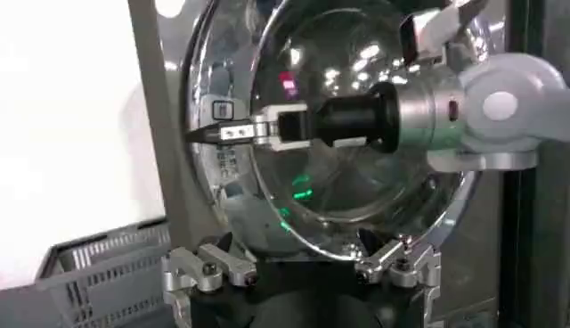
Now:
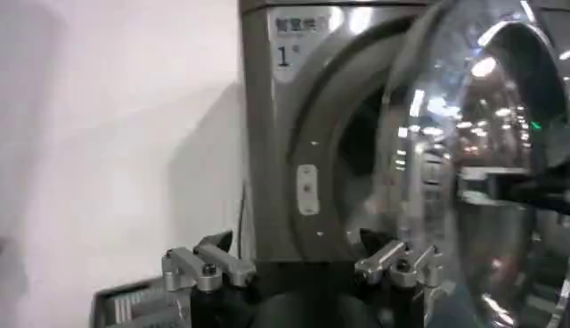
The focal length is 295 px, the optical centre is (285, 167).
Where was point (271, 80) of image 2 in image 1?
[162, 19]
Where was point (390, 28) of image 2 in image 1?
out of view
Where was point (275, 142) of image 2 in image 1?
[173, 89]
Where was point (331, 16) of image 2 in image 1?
out of view
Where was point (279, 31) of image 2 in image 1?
out of view
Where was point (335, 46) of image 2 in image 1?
out of view
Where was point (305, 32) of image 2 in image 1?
out of view
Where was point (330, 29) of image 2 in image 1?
out of view
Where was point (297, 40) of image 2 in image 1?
out of view
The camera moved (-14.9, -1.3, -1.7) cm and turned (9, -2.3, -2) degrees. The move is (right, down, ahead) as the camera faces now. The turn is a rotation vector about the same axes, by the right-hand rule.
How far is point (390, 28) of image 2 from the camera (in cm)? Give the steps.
Match in image 1: out of view, so can't triangulate
Depth ~ 54.4 cm
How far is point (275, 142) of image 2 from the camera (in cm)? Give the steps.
Match in image 1: (173, 89)
Lens distortion: small
Without the rotation = (173, 89) rotated by (-9, 2.3, 2) degrees = (191, 134)
Disparity in x = 191 - 275 = -84 px
Pixels from centre = 191 - 285 = -94 px
Depth = (focal length * move right - pixels from centre * move ahead) / disparity = (295 * (-14.9) - (-94) * (-1.7)) / (-84) = (-4395.5 - 159.8) / (-84) = -4555.3 / (-84) = 54.2 cm
